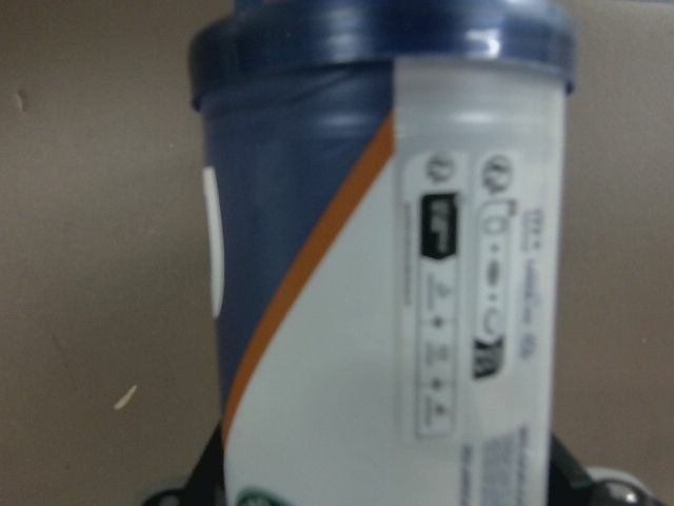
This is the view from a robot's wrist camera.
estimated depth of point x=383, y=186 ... 8.1 centimeters
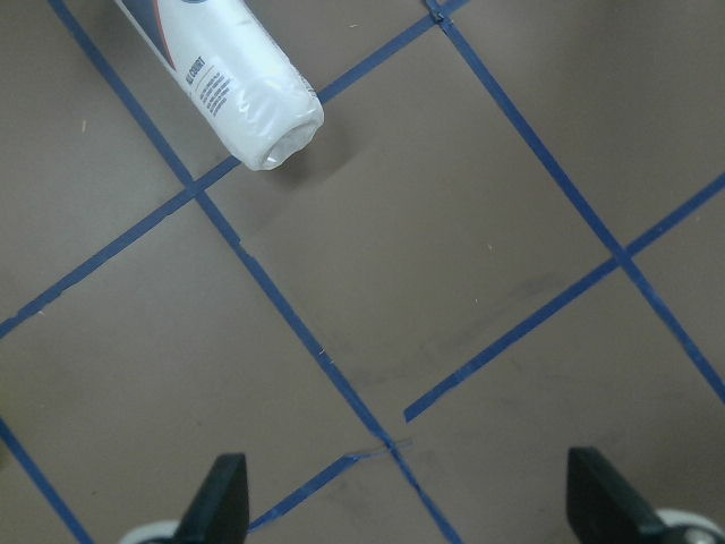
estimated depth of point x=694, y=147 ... 41.8 centimeters
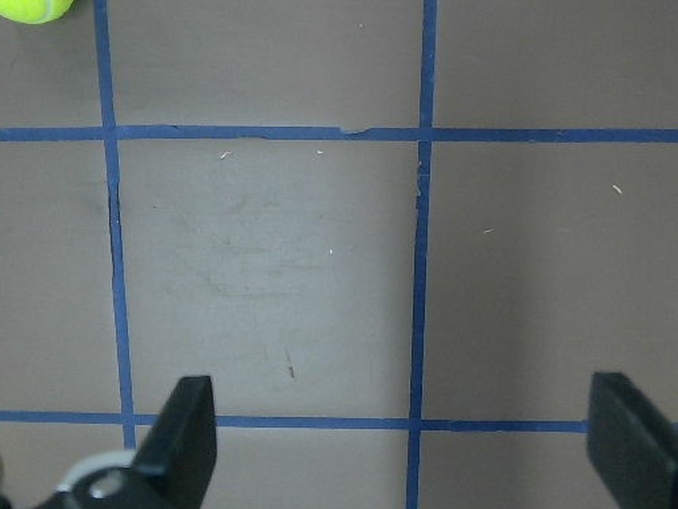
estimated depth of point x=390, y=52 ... 45.7 centimeters
